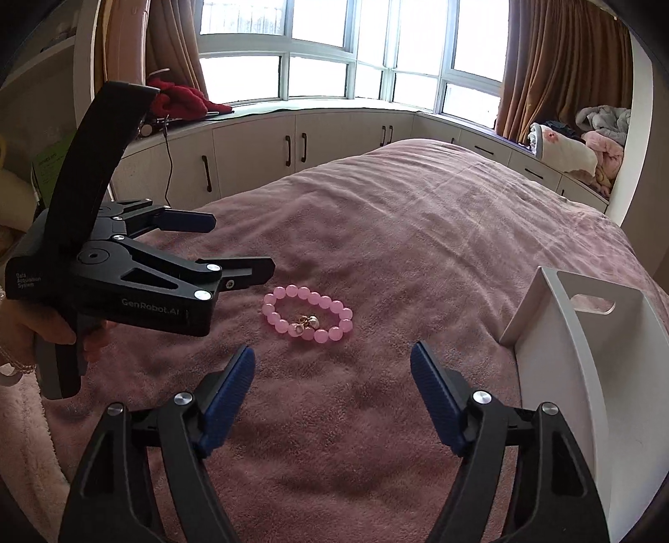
Prompt: closer to camera: the point at (169,284) or the red cloth @ (183,100)? Tell me briefly.
Response: I'd say the point at (169,284).

Prompt: From where the camera sits, does the point at (270,69) lie nearer than the point at (307,130)? True or false?
Response: False.

Prompt: what is distance of the point at (450,152) to the camera
Tell me briefly.
Response: I'd estimate 23.8 inches.

Prompt: is the point at (501,216) further away than 19 inches from cam
True or false?
Response: False.

Prompt: Compute the depth of the point at (549,210) in camera coordinates. Tell me briefly.
Response: About 16.9 inches.

Prompt: Measure the red cloth @ (183,100) to the point at (450,152), straight line. Tell me briefly.
Response: The distance is about 35.0 inches.

Prompt: What distance is the point at (309,446) from the camera at? Tell me briefly.
Response: Close to 5.7 inches.

